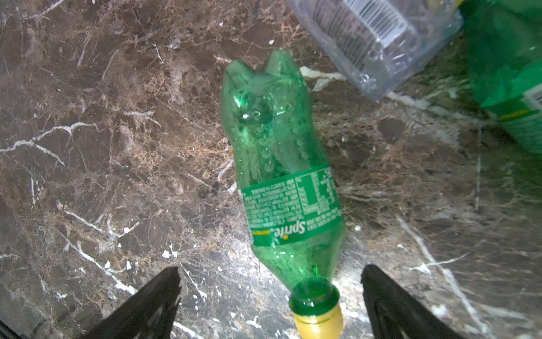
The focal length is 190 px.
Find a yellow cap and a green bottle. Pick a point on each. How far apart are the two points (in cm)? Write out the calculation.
Yellow cap: pixel (322, 326), depth ≈ 9.8 cm
Green bottle: pixel (284, 180), depth ≈ 9.7 cm
Offset in the image plane ≈ 7.3 cm
Depth offset = 9.8 − 9.7 = 0.1 cm
Total distance = √(offset in the image plane² + depth offset²) = √(7.3² + 0.1²) = 7.3 cm
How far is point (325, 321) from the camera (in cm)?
9.8
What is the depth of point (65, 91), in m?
0.258
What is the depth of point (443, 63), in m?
0.121
